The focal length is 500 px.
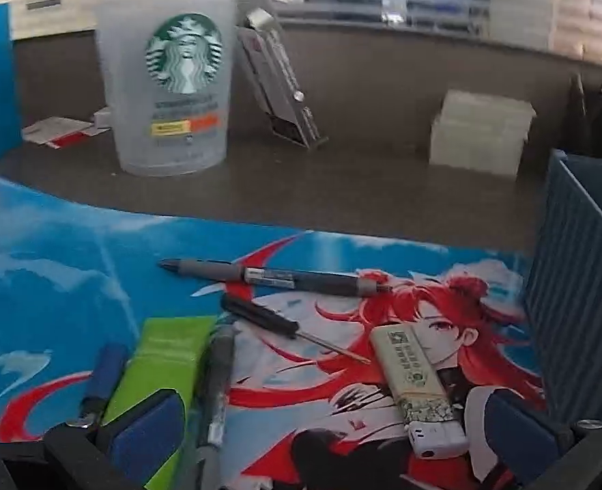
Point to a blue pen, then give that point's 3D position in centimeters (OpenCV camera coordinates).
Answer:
[104,374], at (-8.8, 5.6, 21.0)

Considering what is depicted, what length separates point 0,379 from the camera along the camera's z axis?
21.9 cm

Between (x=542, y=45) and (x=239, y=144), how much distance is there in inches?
13.75

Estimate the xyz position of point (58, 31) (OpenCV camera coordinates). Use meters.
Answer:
(-0.360, -0.317, 0.644)

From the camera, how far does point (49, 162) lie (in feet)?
1.701

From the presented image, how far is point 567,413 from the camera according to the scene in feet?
0.598

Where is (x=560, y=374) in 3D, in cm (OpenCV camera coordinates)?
(11.5, 5.7, 20.0)

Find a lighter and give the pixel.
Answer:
(418, 391)

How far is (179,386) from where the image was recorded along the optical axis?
8.24 inches

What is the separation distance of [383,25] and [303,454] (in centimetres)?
46.5

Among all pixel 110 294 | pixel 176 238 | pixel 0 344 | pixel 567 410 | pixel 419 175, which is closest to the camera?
pixel 567 410

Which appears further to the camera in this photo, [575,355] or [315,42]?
[315,42]

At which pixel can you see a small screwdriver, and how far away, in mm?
(295, 329), 254 mm

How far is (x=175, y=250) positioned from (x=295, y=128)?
9.45 inches

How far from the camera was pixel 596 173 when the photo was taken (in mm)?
238

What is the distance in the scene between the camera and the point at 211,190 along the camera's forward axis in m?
0.435

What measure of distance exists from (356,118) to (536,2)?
0.243m

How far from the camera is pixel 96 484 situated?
6.7cm

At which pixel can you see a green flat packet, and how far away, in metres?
[162,367], 0.218 metres

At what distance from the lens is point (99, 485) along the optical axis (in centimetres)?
6.7

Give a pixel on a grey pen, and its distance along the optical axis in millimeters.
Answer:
[275, 276], 294 millimeters

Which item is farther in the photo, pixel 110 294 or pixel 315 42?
pixel 315 42
